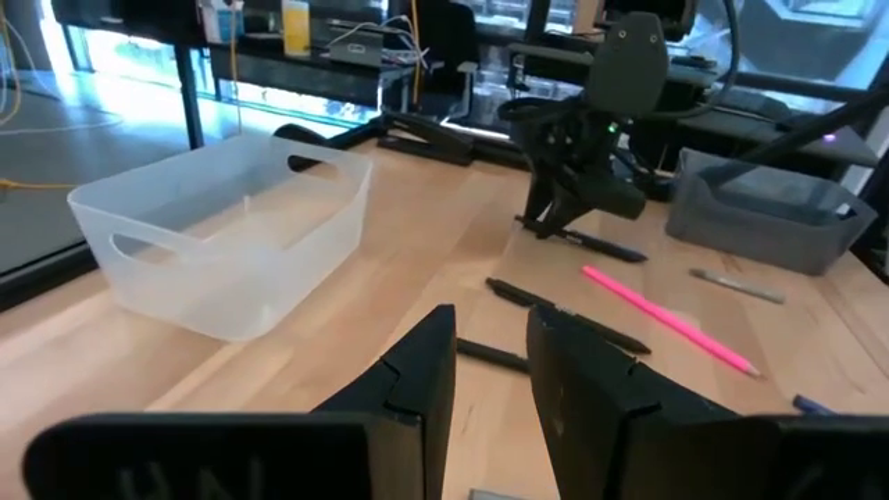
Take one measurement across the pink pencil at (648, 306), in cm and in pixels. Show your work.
Real size ≈ 16.9 cm
Edge pixels: (585, 267), (759, 375)
Apparent size = sqrt((759 - 585)^2 + (375 - 267)^2) = 205 px
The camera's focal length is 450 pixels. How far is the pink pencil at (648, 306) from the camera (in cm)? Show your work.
Depth = focal length * real size / apparent size = 450 * 16.9 / 205 = 37.1 cm
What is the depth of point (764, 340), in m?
0.385
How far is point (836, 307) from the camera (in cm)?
45.1
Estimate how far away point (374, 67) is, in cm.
190.2
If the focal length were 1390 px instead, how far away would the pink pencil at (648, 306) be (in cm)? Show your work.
Depth = focal length * real size / apparent size = 1390 * 16.9 / 205 = 114.6 cm
